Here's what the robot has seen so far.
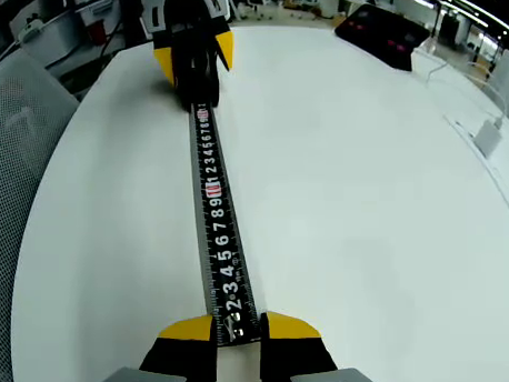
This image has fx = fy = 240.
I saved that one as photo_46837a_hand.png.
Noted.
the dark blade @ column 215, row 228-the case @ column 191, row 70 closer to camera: The dark blade
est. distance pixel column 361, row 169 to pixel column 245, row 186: 4.1 inches
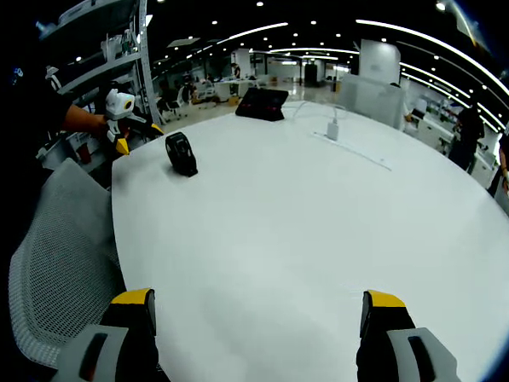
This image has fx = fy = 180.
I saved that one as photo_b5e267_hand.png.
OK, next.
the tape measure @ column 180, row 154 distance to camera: 14.3 inches
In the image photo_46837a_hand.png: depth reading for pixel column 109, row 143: 8.7 inches
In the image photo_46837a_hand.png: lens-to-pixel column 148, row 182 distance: 7.2 inches
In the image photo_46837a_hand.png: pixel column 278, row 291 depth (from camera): 5.1 inches
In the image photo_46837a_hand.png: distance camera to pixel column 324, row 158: 7.9 inches
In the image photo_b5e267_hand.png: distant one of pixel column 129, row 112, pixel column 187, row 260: Pixel column 129, row 112
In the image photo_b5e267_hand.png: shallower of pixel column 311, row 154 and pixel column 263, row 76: Pixel column 311, row 154
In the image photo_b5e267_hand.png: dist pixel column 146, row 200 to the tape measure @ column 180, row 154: 4.9 inches
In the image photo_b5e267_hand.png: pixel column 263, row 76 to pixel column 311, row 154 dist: 211.2 inches
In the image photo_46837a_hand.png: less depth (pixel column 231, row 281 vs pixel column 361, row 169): Pixel column 231, row 281
